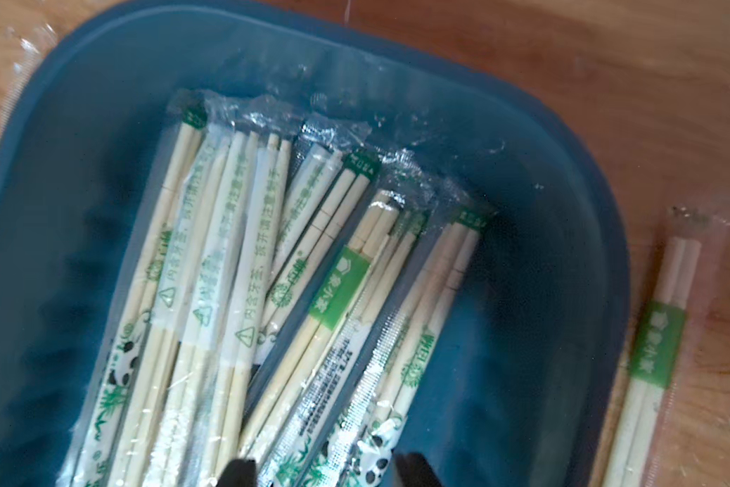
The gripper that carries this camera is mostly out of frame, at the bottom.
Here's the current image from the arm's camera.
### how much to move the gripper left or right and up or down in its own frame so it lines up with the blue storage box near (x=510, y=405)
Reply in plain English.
To center the blue storage box near (x=510, y=405) on the tool axis, the gripper moves 56 millimetres to the right and 27 millimetres down.

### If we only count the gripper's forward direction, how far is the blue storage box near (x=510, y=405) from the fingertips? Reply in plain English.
About 44 millimetres along the axis.

